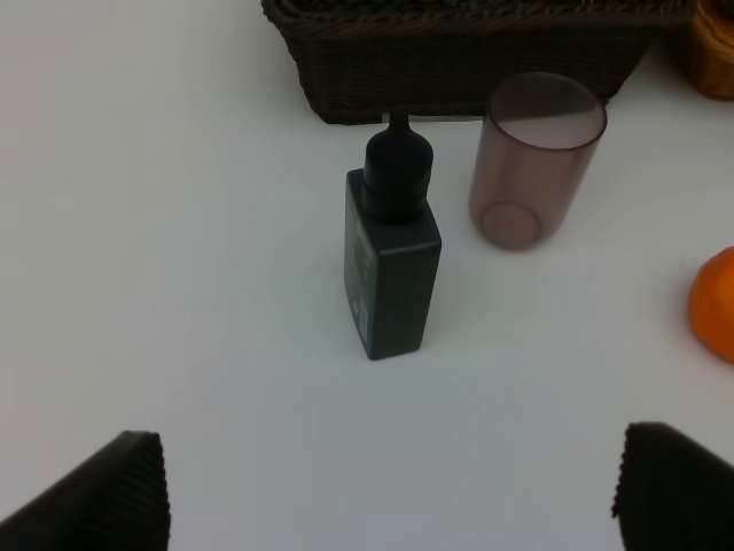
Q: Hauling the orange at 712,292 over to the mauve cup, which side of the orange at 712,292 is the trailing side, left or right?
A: right
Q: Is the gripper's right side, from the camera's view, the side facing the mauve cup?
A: yes
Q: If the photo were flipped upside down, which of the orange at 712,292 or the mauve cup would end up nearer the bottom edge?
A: the mauve cup
